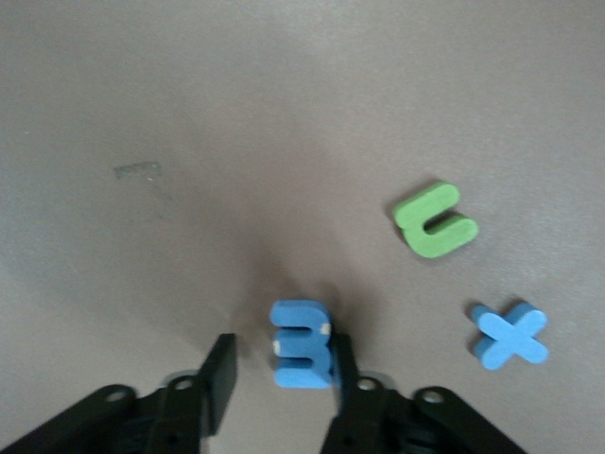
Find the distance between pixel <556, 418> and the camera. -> roughly 151 mm
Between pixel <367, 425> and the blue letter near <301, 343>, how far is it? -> roughly 58 mm
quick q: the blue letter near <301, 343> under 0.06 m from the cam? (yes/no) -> no
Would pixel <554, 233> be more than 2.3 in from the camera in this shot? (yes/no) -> yes
